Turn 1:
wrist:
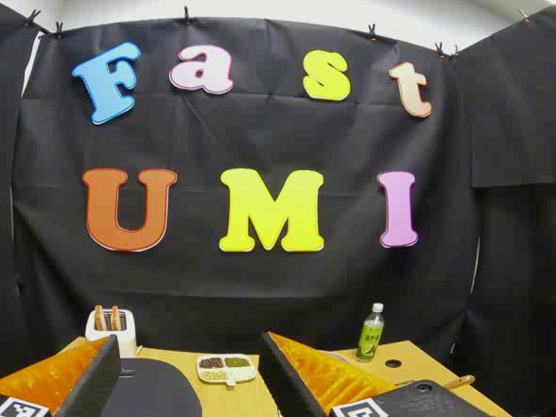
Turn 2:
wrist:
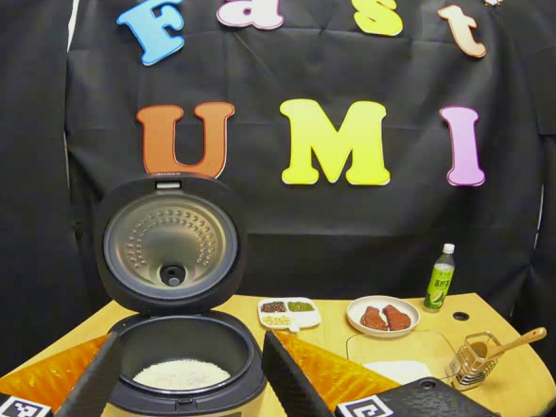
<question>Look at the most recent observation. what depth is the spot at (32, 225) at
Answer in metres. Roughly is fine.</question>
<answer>0.71 m</answer>
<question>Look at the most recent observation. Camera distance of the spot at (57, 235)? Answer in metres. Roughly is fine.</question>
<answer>0.80 m</answer>
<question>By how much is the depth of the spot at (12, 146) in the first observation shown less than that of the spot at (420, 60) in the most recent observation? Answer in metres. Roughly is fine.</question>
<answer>0.15 m</answer>
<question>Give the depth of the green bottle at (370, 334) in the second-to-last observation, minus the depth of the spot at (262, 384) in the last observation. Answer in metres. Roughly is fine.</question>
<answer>0.48 m</answer>
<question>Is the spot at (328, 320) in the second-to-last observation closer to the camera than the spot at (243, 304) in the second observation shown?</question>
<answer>No</answer>
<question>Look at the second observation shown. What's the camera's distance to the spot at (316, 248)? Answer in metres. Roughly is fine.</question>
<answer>0.94 m</answer>
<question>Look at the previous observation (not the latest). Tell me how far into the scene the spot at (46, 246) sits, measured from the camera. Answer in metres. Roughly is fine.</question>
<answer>0.78 m</answer>
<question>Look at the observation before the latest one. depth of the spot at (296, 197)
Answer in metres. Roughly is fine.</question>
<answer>1.00 m</answer>
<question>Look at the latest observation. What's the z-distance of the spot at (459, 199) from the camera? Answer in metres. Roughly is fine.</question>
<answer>0.92 m</answer>
